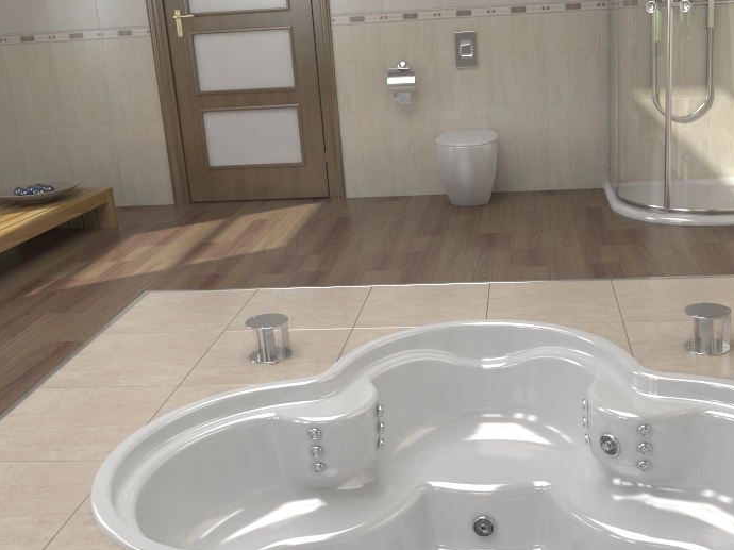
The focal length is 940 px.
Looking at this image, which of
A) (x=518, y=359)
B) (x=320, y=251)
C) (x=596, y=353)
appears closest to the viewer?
(x=596, y=353)

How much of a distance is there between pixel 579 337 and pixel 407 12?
107 inches

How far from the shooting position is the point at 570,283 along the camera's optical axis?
3.85 metres

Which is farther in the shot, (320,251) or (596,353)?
(320,251)

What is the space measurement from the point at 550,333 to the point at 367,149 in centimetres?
251

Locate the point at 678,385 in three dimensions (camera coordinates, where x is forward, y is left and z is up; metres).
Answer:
(2.85, -0.96, -0.34)

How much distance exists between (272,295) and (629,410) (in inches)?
67.5

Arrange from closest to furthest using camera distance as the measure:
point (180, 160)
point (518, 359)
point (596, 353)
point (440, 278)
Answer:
point (596, 353) < point (518, 359) < point (440, 278) < point (180, 160)

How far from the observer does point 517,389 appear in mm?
3423

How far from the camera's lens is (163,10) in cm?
551

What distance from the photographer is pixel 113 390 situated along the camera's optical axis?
10.4 ft

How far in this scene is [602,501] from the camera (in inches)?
117

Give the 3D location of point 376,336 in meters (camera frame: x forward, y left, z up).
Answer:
(3.45, -0.03, -0.23)

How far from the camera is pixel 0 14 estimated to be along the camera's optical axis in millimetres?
5676

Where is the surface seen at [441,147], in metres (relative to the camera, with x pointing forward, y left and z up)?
(5.05, -0.40, 0.69)

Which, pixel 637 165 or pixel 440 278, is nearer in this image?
pixel 440 278

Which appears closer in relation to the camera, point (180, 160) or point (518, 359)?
point (518, 359)

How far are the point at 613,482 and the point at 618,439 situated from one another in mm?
240

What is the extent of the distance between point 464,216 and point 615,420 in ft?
7.72

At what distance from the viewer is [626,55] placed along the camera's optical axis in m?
4.62

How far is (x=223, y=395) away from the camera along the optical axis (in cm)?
302

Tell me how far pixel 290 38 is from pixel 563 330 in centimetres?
289

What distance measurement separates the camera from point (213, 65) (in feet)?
18.4
